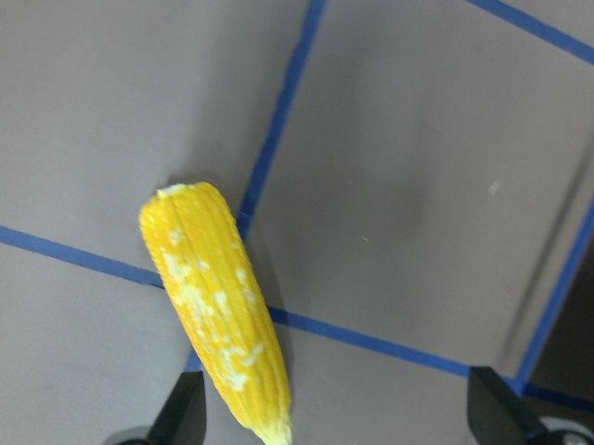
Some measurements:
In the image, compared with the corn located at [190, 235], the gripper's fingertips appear lower.
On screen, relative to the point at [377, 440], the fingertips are higher.
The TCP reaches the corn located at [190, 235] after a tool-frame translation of 2.8 inches left, 1.7 inches up and 3.0 inches forward.
